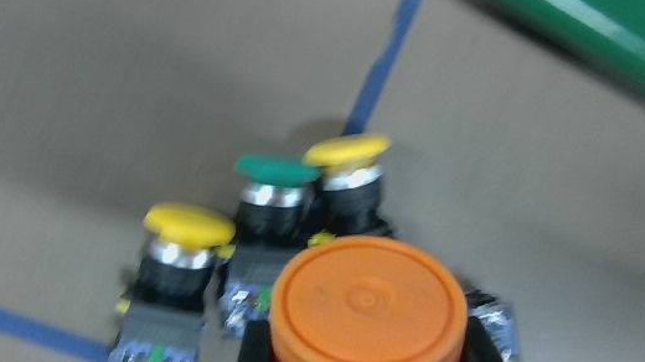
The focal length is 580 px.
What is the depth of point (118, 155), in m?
0.281
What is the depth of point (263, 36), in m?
0.291
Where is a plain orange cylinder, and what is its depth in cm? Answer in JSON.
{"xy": [369, 315], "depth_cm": 13.9}
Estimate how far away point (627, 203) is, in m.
0.331
